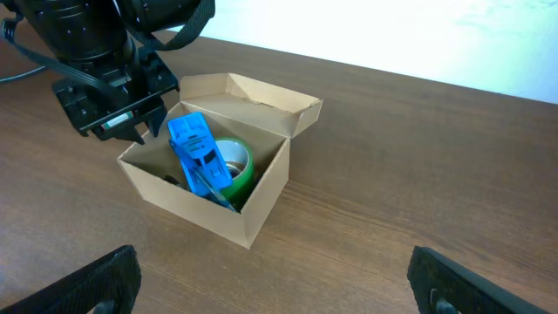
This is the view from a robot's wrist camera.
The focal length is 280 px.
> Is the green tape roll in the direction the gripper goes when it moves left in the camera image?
Yes.
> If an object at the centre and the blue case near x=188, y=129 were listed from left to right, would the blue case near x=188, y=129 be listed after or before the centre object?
Before.
